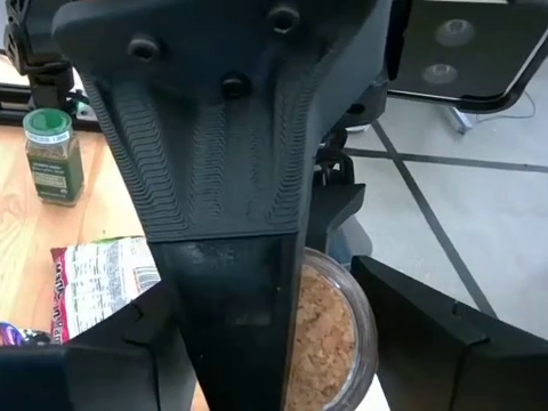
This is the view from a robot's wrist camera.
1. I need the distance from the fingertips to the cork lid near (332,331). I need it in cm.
3.1 centimetres
